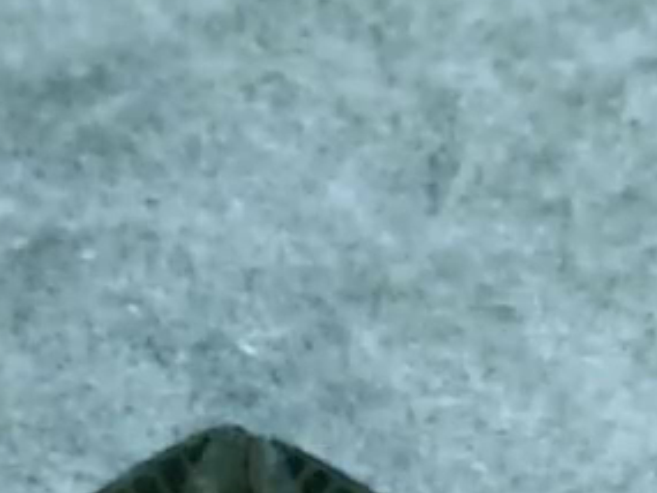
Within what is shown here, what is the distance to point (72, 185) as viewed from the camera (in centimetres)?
11.0

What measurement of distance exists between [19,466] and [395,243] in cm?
4.9

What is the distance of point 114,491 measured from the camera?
0.340ft

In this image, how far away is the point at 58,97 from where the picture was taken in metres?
0.109

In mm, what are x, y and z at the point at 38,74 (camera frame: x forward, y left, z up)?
(108, 30, 18)

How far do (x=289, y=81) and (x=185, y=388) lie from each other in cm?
3.6

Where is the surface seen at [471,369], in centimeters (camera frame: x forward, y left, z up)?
(11.5, -1.6, -1.4)

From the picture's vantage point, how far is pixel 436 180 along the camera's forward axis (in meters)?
0.111

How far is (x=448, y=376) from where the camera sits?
11.5cm

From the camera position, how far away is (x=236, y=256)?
0.112 m

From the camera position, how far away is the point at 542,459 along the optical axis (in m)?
0.117

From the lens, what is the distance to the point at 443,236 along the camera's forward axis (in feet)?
0.368

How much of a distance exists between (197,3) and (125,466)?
2.03 inches

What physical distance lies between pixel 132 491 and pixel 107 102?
40mm

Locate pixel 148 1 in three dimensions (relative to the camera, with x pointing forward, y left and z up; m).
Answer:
(0.107, 0.018, 0.025)

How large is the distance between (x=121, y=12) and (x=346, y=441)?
52 mm

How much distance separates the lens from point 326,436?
0.116 metres
